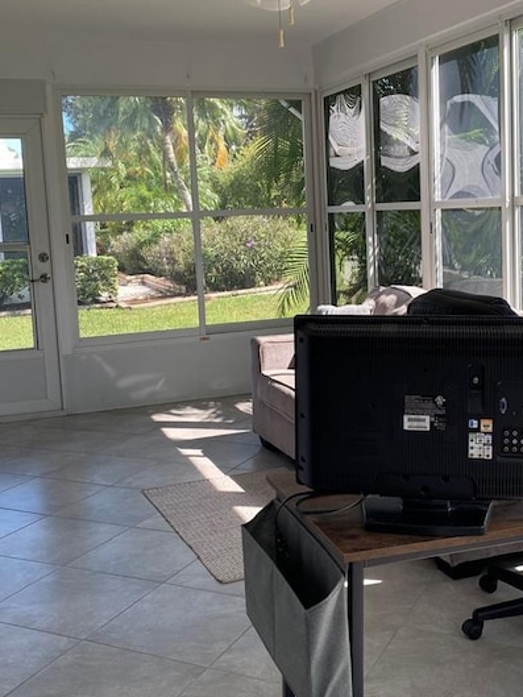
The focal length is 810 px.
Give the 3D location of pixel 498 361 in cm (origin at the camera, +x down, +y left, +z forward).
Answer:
(3, -50, 169)

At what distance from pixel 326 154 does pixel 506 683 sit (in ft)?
16.0

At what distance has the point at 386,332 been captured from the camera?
1.73 m

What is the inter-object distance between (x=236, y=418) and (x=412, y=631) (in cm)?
315

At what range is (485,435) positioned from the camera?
5.62ft

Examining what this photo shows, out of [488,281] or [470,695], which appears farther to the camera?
[488,281]

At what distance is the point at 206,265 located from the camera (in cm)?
657

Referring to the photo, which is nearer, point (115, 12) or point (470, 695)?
point (470, 695)

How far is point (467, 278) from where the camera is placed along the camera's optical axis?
489 cm

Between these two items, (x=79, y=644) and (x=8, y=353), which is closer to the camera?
(x=79, y=644)

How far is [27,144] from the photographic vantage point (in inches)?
236

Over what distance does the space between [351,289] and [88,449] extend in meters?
2.41

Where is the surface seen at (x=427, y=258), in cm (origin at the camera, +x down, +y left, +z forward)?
(-58, -108, 519)

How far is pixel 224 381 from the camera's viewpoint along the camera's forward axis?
21.7ft

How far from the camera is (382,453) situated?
177cm

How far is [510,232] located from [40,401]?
3.73m

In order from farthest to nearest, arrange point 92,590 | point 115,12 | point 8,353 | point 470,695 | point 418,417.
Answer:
1. point 8,353
2. point 115,12
3. point 92,590
4. point 470,695
5. point 418,417

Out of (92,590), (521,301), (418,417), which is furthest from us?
(521,301)

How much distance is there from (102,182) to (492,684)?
188 inches

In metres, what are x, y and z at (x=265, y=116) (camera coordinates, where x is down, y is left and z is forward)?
(-1.90, -0.03, 6.57)

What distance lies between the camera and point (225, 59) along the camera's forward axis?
6333 millimetres

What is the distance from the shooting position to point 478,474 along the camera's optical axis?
1733 millimetres

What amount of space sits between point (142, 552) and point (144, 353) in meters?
2.95
